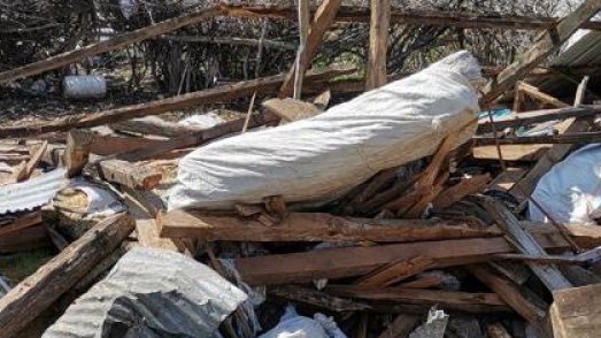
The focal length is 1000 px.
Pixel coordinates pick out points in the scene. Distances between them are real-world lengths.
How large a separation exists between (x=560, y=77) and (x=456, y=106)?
5.14 m

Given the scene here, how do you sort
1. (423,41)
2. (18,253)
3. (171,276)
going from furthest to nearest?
(423,41) > (18,253) > (171,276)

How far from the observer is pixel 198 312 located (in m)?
5.54

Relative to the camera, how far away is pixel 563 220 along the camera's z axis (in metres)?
7.29

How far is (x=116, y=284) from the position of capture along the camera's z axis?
18.7 ft

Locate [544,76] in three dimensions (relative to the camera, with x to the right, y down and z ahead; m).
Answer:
(2.68, -1.02, 10.93)

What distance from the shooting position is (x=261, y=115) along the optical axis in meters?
8.38

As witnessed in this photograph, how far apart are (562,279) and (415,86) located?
1697 mm

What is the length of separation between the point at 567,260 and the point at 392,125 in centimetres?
167

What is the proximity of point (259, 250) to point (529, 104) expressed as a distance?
5.32 metres

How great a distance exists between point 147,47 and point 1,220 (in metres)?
8.74

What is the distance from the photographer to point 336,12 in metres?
7.63

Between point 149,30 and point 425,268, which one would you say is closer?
point 425,268

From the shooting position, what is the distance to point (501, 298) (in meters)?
6.62

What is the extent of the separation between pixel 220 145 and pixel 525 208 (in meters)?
2.60

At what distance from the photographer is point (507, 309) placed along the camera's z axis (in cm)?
664

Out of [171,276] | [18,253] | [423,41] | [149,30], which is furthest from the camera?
[423,41]

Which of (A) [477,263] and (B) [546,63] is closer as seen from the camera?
(A) [477,263]

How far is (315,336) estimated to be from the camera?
19.0ft

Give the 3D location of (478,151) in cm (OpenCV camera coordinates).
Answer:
(143, -14, 800)

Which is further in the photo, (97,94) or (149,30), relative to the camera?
(97,94)

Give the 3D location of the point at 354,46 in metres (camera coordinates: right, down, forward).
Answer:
(0.80, -1.77, 14.76)

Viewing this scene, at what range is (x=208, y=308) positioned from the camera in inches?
218
